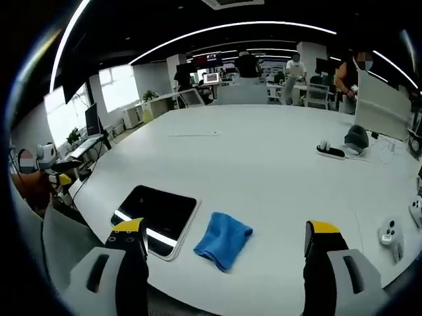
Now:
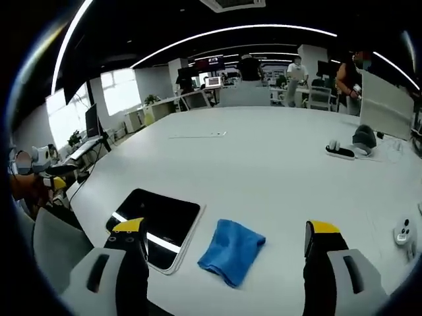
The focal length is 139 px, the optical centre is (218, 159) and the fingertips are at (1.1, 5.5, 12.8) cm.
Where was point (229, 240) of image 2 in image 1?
[220, 230]
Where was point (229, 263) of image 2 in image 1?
[220, 250]
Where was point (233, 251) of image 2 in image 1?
[224, 240]
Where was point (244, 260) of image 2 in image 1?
[233, 248]
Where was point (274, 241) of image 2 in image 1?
[261, 232]
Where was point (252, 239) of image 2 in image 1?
[240, 230]
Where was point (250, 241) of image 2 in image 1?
[238, 232]
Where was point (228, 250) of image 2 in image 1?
[219, 239]
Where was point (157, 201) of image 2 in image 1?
[157, 197]
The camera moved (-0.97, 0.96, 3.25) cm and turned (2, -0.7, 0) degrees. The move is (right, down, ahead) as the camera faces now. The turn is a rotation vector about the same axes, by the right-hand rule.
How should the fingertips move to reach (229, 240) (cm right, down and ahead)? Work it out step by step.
In image 1: (220, 230)
Lens distortion: too large to triangulate
Depth ≈ 18.5 cm
Right of the camera ≈ 1.6 cm
Down from the camera ≈ 12.2 cm
Offset = (right, down, depth) − fingertips = (1.6, 12.2, 18.5) − (1.1, 5.5, 12.8) = (0.5, 6.7, 5.7) cm
Between the fingers? no
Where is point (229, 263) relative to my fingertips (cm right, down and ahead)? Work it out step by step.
In image 1: (220, 250)
Lens distortion: too large to triangulate
Depth ≈ 14.7 cm
Right of the camera ≈ 1.4 cm
Down from the camera ≈ 13.8 cm
Offset = (right, down, depth) − fingertips = (1.4, 13.8, 14.7) − (1.1, 5.5, 12.8) = (0.3, 8.3, 1.9) cm
Between the fingers? no
